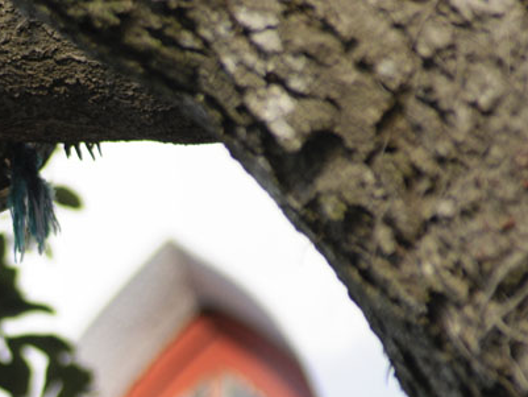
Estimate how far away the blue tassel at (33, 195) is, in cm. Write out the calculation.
Endpoints: (26, 143), (38, 254)
Physical span ≈ 18.7 cm
Span in pixels = √((38 - 26)² + (254 - 143)²) = 112 px
Focal length ≈ 3680 px
Depth = focal length × physical span / span in pixels = 3680 × 18.7 / 112 = 614.4 cm
